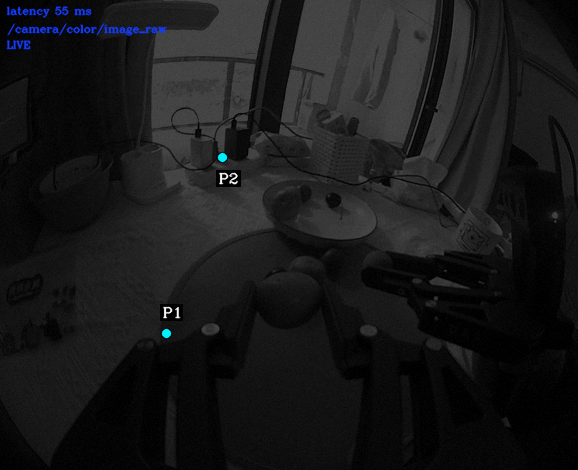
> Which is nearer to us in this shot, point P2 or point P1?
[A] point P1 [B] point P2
A
